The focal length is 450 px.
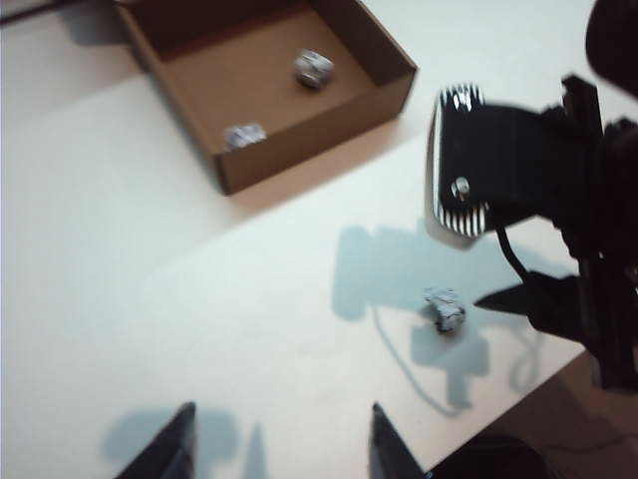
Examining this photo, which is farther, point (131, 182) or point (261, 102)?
point (261, 102)

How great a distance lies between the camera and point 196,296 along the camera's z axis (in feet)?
1.231

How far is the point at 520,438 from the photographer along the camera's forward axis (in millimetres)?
994

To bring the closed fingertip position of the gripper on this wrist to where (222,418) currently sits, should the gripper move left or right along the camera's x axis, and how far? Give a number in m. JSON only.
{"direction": "left", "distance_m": 0.069}

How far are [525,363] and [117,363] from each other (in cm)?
32.7

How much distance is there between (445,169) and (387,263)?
8.30 inches

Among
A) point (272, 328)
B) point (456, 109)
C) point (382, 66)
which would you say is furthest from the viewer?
point (382, 66)

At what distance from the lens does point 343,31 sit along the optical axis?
0.488 meters

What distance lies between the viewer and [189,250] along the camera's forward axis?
39.0cm

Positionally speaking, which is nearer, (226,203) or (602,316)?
(602,316)

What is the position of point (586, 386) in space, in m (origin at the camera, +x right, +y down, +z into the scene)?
(0.597, 0.336, 1.048)

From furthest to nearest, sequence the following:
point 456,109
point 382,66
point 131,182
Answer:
point 382,66 → point 131,182 → point 456,109

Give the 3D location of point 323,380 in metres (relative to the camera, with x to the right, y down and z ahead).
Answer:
(-0.003, 0.110, 0.358)

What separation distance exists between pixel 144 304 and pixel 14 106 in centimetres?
23.9

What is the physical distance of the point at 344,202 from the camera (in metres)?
0.423

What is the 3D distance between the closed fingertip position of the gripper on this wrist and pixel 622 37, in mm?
169

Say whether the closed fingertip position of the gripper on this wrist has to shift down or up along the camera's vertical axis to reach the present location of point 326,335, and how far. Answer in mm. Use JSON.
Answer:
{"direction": "down", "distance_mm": 40}

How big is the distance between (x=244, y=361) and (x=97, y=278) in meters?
0.140

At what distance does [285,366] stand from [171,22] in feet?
1.146

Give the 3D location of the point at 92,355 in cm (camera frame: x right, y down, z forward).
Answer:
(-18.1, 8.9, 35.0)

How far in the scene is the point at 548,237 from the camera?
0.428 meters

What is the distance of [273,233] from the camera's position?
40.4 cm

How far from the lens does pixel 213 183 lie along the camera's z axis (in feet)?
1.371

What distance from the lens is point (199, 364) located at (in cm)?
35.4

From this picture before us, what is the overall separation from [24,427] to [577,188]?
38.9 centimetres

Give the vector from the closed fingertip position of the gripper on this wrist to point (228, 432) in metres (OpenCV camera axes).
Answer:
(-0.064, 0.104, 0.242)

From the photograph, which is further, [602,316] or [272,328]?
[272,328]
